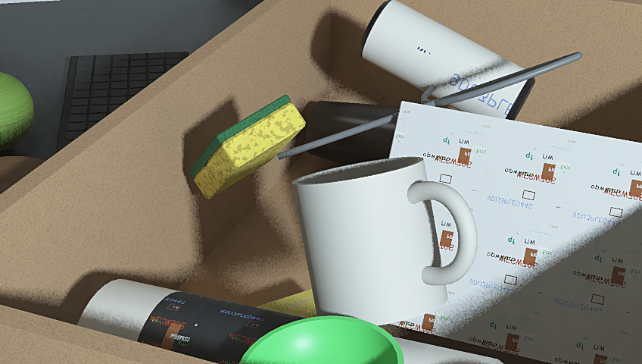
* **distance camera to the mug at (379, 240) (m):** 0.600
* **camera depth of the can at (440, 60) (m):** 0.873
* **farthest of the surface at (397, 93) and the surface at (120, 253):** surface at (397, 93)
* **the sponge at (246, 146) depth value (m):** 0.742
* **the can at (440, 60)–the mug at (379, 240) distance (m):** 0.306
* **the sponge at (246, 146) → the surface at (397, 93) length (m):** 0.360
* **dist the surface at (212, 183) to the surface at (183, 343) (m):** 0.187
* **the surface at (212, 183) depth (from camera) (m):** 0.791
